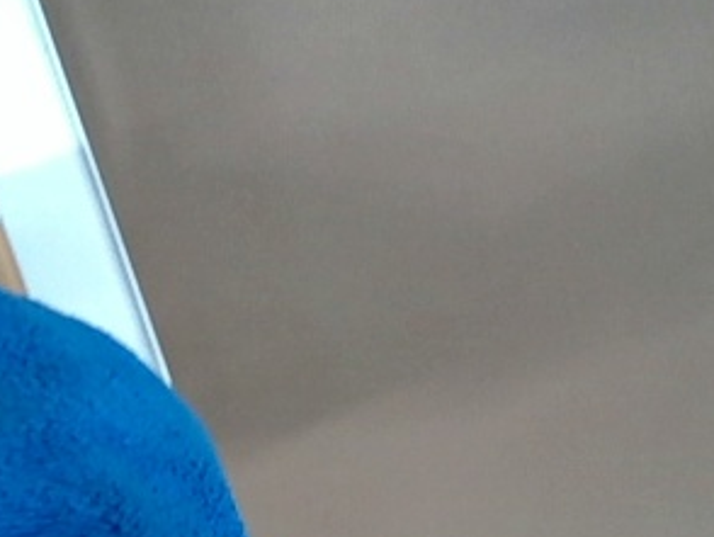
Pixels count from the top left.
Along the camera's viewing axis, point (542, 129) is 38.2 cm out.
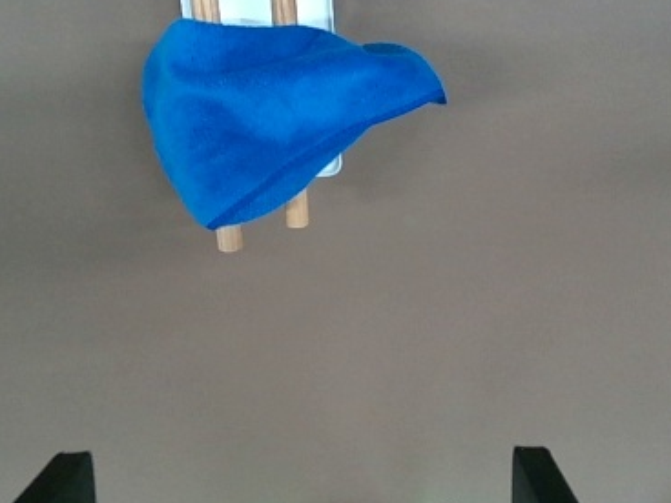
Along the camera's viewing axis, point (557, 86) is 52.2 cm out.
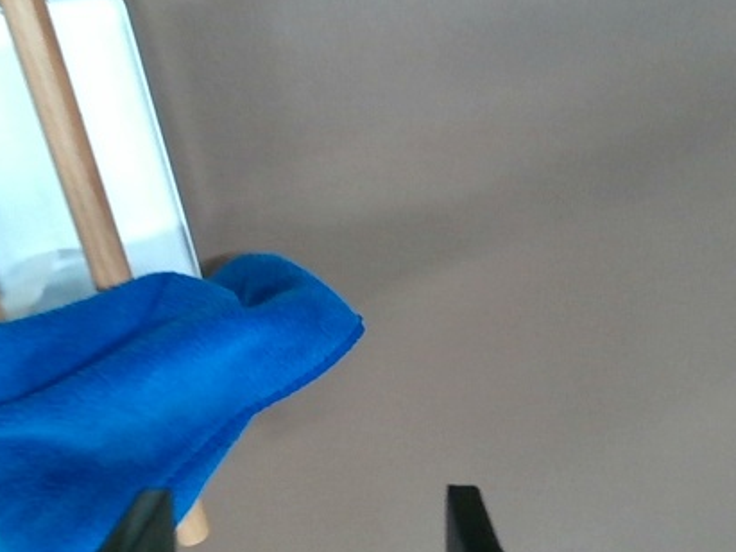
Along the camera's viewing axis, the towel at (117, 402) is 24.2 cm out.
